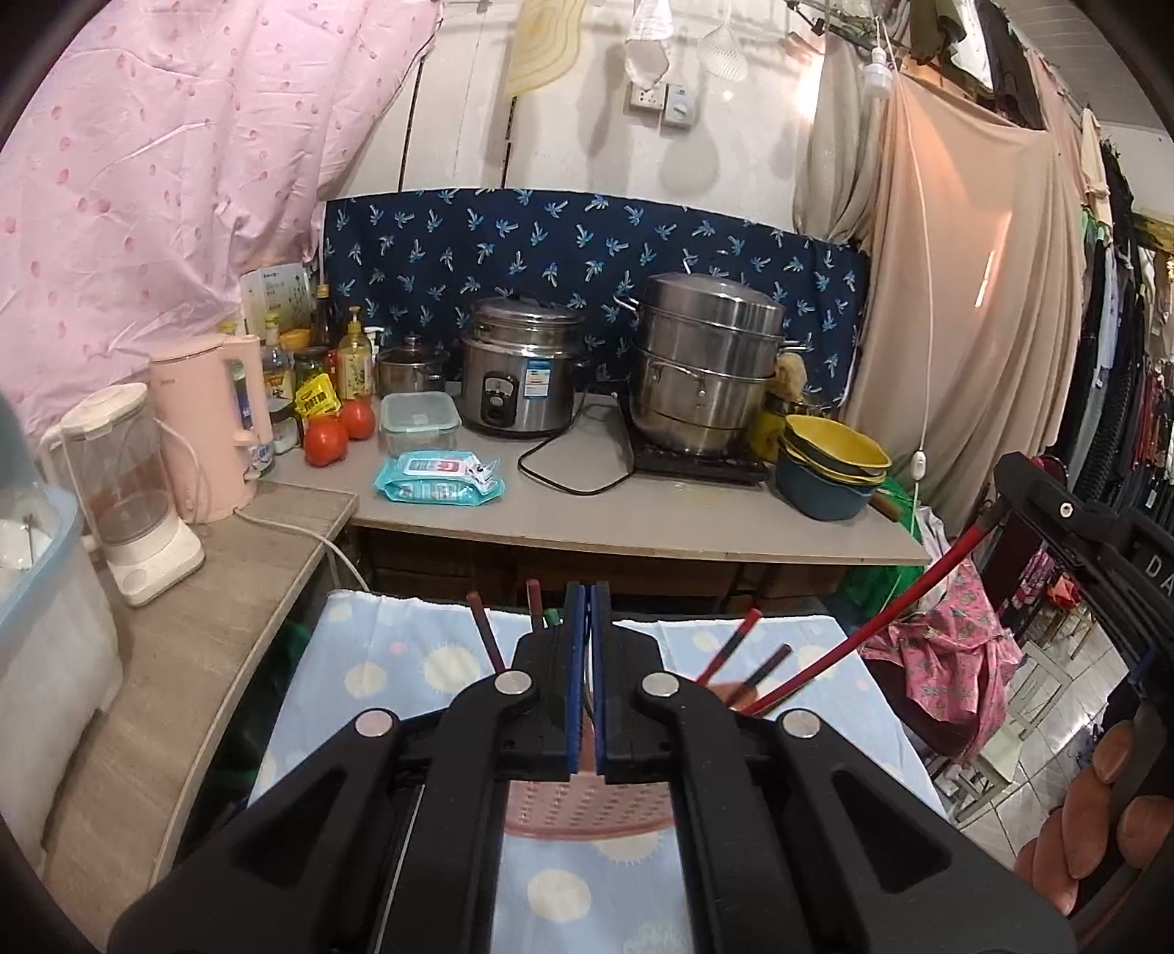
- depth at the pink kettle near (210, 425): 438mm
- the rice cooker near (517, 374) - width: 220mm
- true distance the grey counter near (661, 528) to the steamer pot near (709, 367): 294mm
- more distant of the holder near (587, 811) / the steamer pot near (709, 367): The steamer pot
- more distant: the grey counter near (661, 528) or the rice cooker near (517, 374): The rice cooker
